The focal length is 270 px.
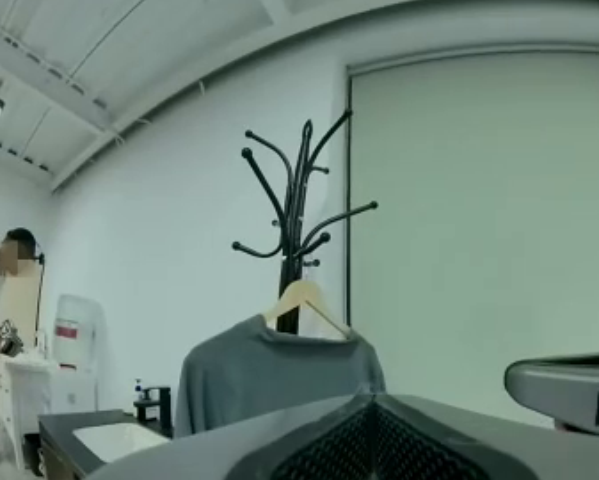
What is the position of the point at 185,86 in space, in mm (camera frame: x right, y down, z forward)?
(-853, -1096, 1836)

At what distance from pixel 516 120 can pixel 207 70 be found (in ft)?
6.076

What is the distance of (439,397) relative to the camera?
739mm

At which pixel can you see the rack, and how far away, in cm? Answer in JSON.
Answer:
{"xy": [303, 194], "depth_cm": 68.0}

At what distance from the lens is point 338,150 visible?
45.23 inches

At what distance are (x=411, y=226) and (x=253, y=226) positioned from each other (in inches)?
25.67

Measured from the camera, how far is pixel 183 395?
350 millimetres

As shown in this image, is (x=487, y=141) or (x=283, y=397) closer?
(x=283, y=397)

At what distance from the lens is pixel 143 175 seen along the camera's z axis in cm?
190.2

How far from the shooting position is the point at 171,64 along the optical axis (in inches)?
73.61

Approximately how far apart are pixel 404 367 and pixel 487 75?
4.691ft

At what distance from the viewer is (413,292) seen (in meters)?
0.903

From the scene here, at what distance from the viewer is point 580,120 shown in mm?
735

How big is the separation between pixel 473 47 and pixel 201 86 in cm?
175.4

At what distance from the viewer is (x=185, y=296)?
1272 mm

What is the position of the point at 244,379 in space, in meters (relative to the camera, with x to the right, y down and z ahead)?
(-0.094, 0.215, 0.397)

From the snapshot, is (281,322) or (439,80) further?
(439,80)
